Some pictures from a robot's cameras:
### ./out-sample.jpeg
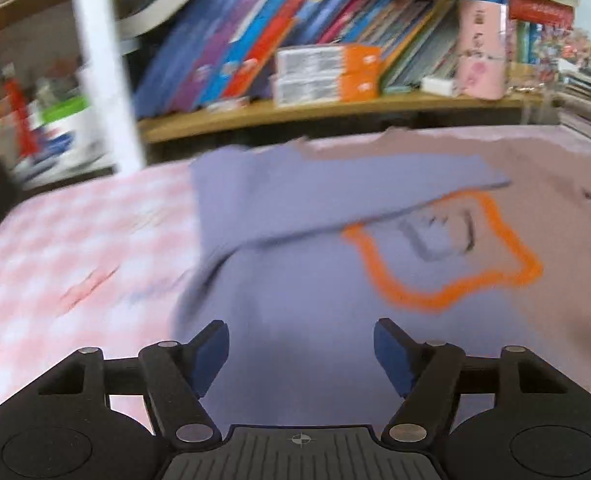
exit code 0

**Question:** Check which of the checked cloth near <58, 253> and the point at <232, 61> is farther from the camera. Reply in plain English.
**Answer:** Looks like the point at <232, 61>.

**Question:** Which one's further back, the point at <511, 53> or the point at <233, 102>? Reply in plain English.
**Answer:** The point at <511, 53>, it's more distant.

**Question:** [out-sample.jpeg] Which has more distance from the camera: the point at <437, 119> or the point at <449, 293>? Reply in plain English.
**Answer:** Looks like the point at <437, 119>.

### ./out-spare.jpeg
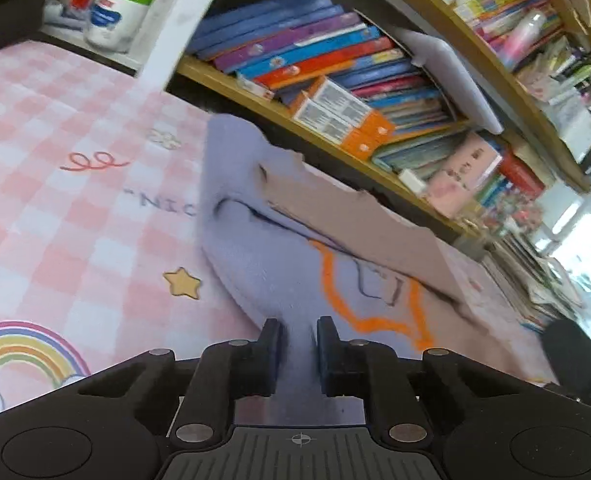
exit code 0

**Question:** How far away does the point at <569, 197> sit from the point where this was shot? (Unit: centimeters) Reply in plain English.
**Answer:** It's roughly 76.4 centimetres from the lens.

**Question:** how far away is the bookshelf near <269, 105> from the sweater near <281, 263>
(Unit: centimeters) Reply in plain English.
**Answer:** I get 31.2 centimetres.

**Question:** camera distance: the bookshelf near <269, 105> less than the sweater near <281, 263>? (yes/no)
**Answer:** no

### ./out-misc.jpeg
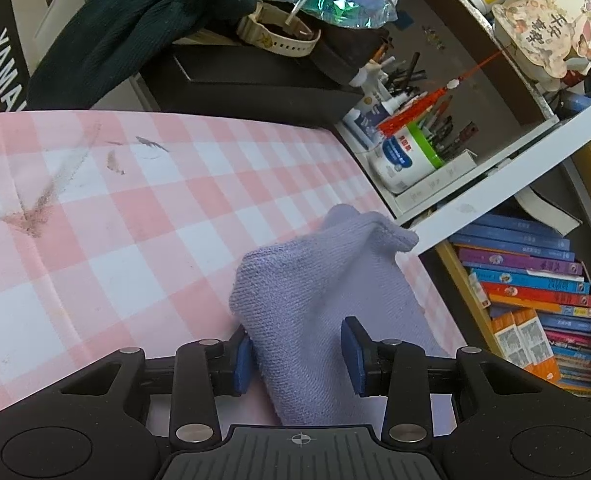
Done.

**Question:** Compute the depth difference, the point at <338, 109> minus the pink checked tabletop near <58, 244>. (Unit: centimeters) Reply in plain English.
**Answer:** The gap is 35.7 centimetres.

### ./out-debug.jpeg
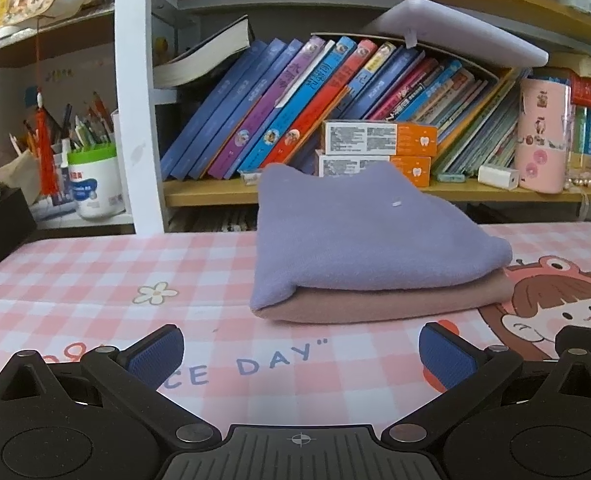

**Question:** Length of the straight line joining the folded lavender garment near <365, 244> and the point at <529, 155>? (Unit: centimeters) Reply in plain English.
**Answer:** I get 35.3 centimetres.

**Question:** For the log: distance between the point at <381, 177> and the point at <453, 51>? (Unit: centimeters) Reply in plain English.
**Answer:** About 23.5 centimetres apart.

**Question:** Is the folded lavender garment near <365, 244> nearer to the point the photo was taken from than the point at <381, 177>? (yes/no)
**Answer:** yes

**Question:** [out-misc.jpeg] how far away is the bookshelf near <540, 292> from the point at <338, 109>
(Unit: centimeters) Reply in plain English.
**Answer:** About 44.9 centimetres.

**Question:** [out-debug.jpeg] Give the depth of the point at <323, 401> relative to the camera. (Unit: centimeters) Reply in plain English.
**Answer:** 18.3 centimetres.

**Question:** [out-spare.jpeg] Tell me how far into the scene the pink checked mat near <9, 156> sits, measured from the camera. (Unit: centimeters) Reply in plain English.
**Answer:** Estimated at 19.0 centimetres.

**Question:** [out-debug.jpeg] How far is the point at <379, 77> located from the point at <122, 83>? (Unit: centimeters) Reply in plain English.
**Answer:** Around 32.5 centimetres, point to point.

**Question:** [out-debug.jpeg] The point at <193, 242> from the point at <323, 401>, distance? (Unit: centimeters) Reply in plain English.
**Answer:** 25.6 centimetres or so.

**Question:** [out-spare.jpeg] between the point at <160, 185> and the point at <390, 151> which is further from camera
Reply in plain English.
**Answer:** The point at <390, 151> is more distant.

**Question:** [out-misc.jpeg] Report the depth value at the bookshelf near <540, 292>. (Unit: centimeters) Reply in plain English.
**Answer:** The camera is 51.3 centimetres from the bookshelf near <540, 292>.

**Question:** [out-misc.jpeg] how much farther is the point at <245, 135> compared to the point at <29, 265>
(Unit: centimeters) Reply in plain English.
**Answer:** Just about 17.3 centimetres.

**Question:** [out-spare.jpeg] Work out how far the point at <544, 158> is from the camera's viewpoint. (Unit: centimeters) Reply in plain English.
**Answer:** Estimated at 70.9 centimetres.

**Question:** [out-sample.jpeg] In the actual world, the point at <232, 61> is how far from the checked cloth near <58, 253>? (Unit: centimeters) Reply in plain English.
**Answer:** Straight line: 34.4 centimetres.

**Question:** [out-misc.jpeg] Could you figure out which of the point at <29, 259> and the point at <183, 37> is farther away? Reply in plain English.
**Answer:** The point at <183, 37> is deeper.

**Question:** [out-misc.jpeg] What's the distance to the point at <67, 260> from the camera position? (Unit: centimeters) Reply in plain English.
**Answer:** Roughly 10.9 centimetres.

